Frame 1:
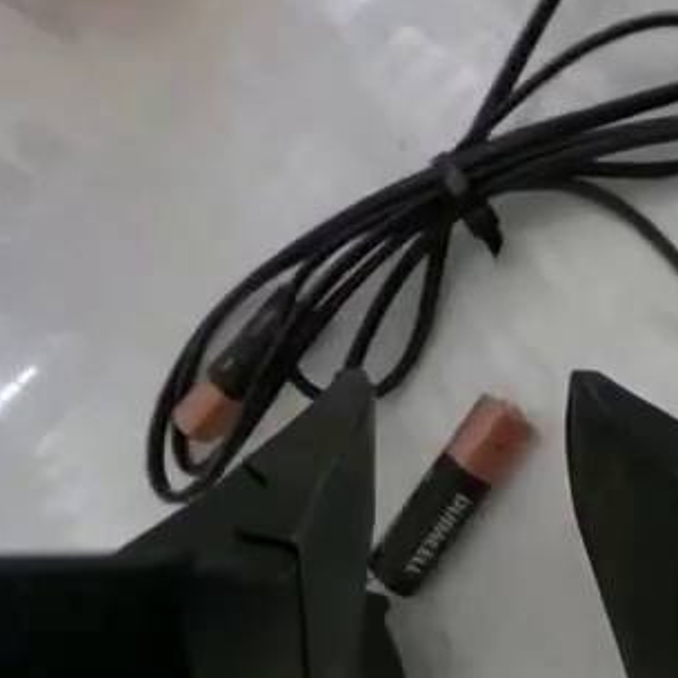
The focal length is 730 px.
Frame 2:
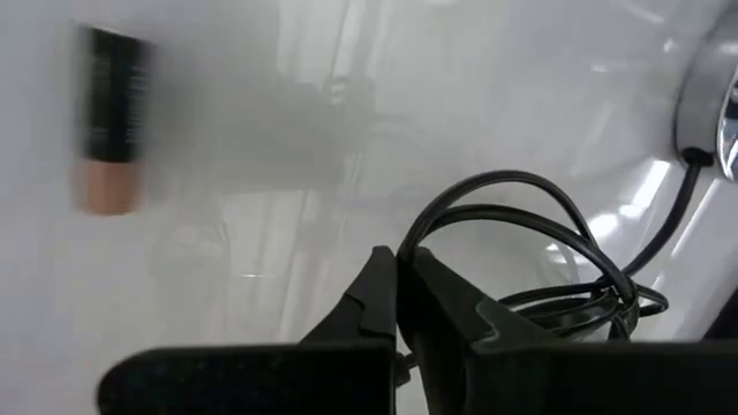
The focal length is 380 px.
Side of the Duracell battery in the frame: left.
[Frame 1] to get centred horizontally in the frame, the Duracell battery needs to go left.
